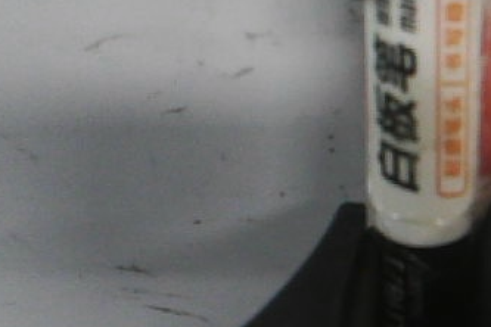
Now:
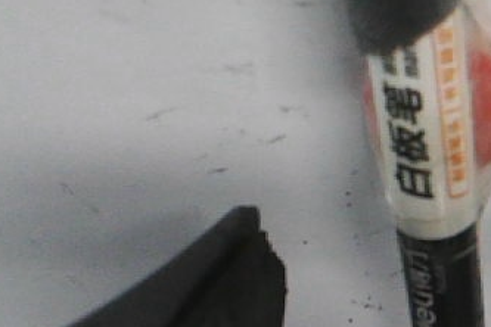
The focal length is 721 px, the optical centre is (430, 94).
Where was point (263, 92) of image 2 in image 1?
[223, 15]
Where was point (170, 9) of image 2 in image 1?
out of view
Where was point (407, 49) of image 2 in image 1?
moved
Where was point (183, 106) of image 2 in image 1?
[128, 34]
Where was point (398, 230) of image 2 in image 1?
moved
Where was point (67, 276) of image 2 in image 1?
[9, 234]
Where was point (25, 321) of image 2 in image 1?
out of view
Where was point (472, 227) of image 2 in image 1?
moved
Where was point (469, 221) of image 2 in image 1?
moved
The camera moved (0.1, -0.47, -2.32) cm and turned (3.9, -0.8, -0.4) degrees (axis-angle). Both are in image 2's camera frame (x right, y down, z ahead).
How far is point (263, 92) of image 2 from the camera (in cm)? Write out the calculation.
Match in image 1: (223, 15)
Lens distortion: small
Without the rotation = (223, 15) rotated by (-3.9, 0.8, 0.4) degrees = (235, 63)
Disparity in y = 63 - 92 = -29 px
Pixels from centre = 63 - 94 = -31 px
Depth = (focal length · move down - pixels from centre · move ahead) / disparity = (721 · (-0.47) - (-31) · (-2.32)) / (-29) = (-338.87 - 71.92) / (-29) = -410.79 / (-29) = 14.2 cm
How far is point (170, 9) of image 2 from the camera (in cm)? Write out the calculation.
Match in image 1: out of view, so can't triangulate
Depth ≈ 13.5 cm
